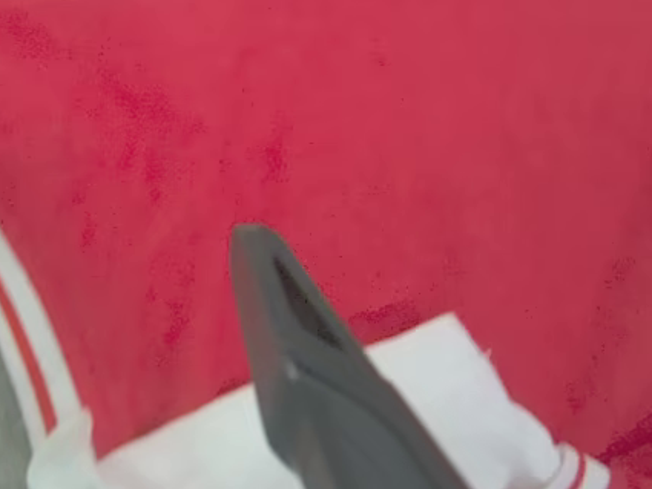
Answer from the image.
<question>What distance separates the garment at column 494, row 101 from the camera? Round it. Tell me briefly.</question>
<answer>Maybe 24 centimeters.</answer>
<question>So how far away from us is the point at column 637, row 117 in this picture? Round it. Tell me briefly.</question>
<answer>The depth is 26 centimeters.</answer>
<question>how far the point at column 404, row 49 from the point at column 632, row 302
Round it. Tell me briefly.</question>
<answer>approx 10 centimeters</answer>
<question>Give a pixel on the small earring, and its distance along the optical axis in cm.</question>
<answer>I don't see the small earring anywhere in the frame.</answer>
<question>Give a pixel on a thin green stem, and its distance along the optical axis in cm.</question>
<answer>I'd need a view that shows the thin green stem, and this one doesn't.</answer>
